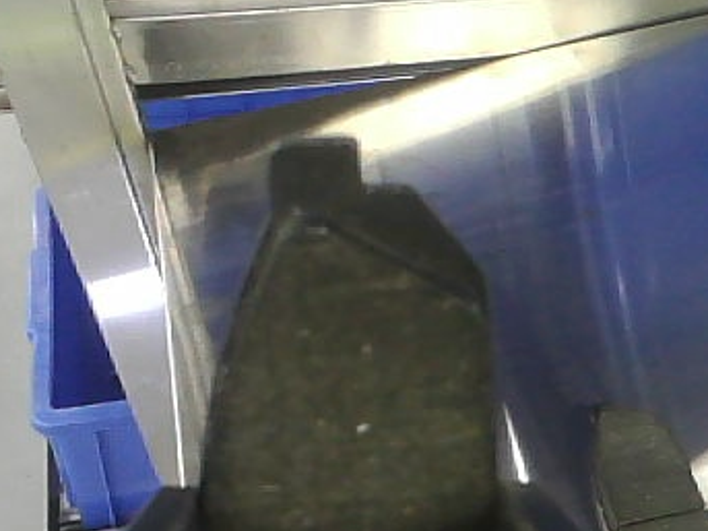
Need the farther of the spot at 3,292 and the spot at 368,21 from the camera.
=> the spot at 3,292
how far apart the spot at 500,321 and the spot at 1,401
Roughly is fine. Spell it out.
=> one hundred thirty centimetres
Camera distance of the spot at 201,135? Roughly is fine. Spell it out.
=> sixty centimetres
